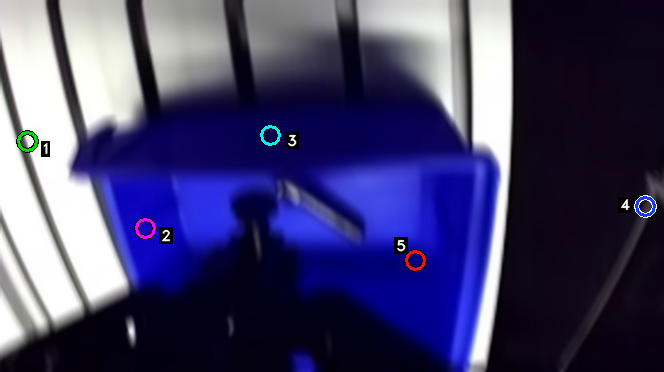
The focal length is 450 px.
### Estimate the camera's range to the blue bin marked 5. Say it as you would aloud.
Twenty-three centimetres

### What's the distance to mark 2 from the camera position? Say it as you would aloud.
Twenty-one centimetres

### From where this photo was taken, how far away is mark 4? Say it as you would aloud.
One hundred twenty centimetres

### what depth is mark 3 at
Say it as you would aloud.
Sixteen centimetres

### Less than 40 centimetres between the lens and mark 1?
Yes

